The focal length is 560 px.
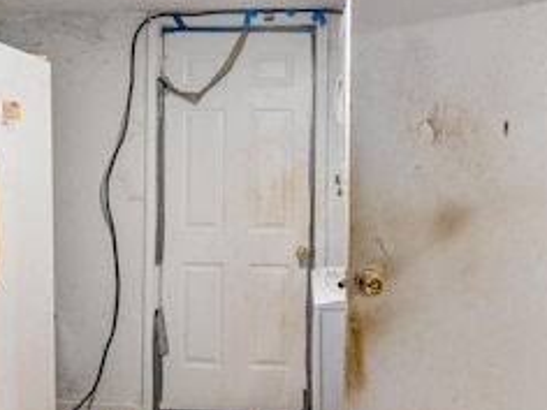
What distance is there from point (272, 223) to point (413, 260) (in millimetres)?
1489

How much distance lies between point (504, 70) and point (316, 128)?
1.46 m

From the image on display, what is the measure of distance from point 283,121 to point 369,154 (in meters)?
1.46

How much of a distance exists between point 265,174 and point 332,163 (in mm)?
384

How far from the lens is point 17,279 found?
2.18m

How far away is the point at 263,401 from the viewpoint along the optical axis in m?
3.19

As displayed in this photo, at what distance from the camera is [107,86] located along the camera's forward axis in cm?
322

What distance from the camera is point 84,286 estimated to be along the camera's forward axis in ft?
10.7

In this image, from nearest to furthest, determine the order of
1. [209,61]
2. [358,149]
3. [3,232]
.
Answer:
[358,149] < [3,232] < [209,61]

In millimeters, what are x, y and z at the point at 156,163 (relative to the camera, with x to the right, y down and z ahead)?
(-663, -239, 3216)

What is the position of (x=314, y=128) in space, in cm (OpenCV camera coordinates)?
(23, -43, 313)

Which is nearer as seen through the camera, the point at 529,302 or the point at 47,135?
the point at 529,302

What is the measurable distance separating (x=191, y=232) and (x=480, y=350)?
1.86 m

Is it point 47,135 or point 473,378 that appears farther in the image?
point 47,135

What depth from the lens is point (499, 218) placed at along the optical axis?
1.78m

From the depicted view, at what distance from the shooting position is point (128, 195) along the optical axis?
3.24 m

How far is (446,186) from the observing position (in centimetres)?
176

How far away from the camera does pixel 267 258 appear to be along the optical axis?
3.18 metres

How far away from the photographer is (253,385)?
3.19 m

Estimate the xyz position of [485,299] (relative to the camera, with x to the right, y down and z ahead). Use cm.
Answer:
(68, 30, 177)

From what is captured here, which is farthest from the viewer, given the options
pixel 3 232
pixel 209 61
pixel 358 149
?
pixel 209 61

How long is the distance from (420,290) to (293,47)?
1814 millimetres
